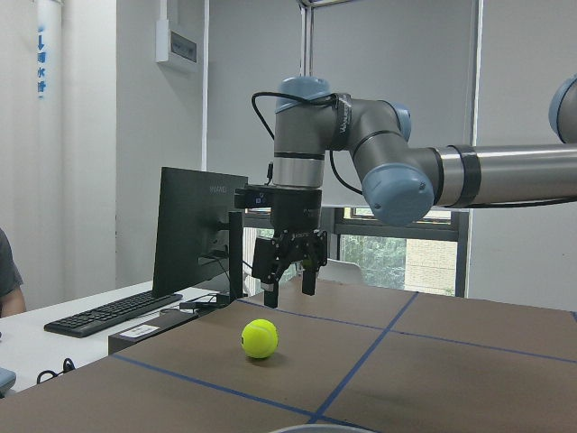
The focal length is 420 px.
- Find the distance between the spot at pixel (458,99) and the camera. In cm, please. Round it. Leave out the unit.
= 224
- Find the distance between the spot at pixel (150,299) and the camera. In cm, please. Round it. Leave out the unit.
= 137
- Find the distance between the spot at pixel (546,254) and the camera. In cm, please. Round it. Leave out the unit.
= 209
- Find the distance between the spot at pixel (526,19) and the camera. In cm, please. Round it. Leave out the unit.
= 207
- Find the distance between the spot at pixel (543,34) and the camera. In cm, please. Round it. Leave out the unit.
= 205
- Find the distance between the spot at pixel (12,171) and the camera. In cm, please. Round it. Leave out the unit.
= 233
